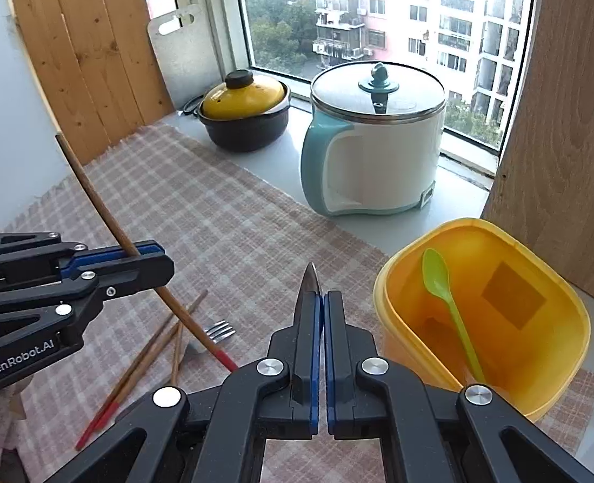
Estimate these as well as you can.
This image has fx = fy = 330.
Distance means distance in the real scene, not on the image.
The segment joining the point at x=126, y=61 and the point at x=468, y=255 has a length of 71.5 cm.
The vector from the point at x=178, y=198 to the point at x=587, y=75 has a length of 56.0 cm.
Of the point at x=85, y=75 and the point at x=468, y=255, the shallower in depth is the point at x=468, y=255.
